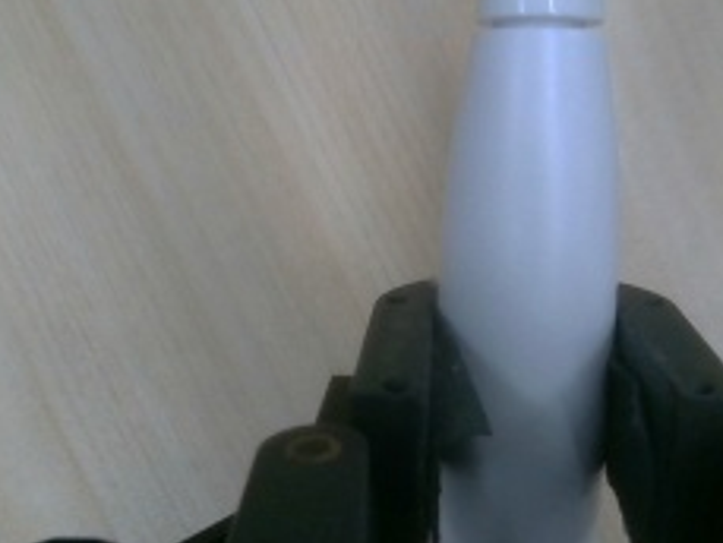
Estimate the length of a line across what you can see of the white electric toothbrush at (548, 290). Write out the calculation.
Real size ~ 2.2 cm
Endpoints: (440, 289), (613, 292)
Apparent size = sqrt((613 - 440)**2 + (292 - 289)**2) = 173 px
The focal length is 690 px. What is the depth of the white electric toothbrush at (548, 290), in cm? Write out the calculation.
Distance = focal length * real size / apparent size = 690 * 2.2 / 173 = 8.8 cm
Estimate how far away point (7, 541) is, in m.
0.139
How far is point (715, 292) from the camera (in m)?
0.141
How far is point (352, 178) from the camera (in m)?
0.136
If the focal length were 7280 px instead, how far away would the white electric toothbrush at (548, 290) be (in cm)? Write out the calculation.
Distance = focal length * real size / apparent size = 7280 * 2.2 / 173 = 92.6 cm
